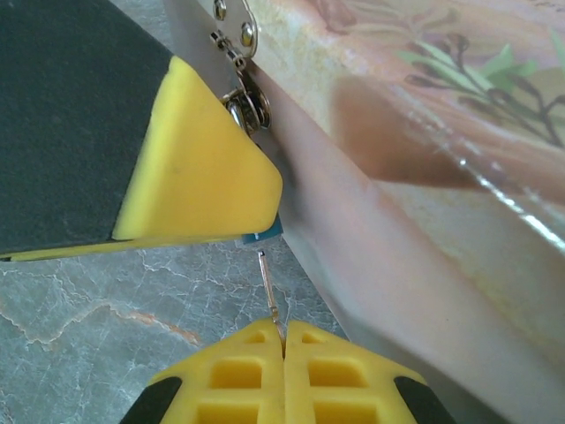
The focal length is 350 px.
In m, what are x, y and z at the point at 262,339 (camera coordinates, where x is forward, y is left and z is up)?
(0.082, 0.006, -0.031)

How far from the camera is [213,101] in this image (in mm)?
68

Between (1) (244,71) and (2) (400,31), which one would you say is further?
(1) (244,71)

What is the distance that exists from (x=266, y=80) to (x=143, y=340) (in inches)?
6.68

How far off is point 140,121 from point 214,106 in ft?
0.048

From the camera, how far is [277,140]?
9.9 cm

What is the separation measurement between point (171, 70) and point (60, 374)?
0.699 feet

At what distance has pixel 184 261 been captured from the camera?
21.0 cm

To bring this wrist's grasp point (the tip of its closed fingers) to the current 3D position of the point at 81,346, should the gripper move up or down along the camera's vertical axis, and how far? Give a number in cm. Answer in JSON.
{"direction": "down", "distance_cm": 4.7}

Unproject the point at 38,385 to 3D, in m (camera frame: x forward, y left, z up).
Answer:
(0.200, 0.145, -0.103)

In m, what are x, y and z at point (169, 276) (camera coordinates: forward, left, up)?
(0.208, 0.070, -0.041)

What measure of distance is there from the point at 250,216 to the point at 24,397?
0.215m

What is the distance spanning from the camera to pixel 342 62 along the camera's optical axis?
0.059 m

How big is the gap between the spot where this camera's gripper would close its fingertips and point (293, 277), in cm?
9.2

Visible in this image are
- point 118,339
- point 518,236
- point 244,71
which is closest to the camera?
point 518,236

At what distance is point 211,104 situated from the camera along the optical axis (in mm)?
68

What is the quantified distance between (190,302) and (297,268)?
6.5cm

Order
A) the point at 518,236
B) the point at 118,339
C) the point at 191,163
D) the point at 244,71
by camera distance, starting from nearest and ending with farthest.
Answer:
the point at 518,236 < the point at 191,163 < the point at 244,71 < the point at 118,339

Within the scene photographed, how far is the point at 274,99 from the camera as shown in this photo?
8.6 cm

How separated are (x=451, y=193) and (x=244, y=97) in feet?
0.207

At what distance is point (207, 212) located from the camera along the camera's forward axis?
7.0cm

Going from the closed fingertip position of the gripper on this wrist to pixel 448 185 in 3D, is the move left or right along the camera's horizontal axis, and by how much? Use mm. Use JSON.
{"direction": "right", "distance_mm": 23}

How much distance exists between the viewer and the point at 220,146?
0.232ft

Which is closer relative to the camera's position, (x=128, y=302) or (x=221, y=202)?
(x=221, y=202)

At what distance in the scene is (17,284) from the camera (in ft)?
0.794

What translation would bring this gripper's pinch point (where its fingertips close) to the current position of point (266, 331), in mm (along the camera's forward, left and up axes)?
(-10, 5, 5)

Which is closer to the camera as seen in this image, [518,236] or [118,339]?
[518,236]
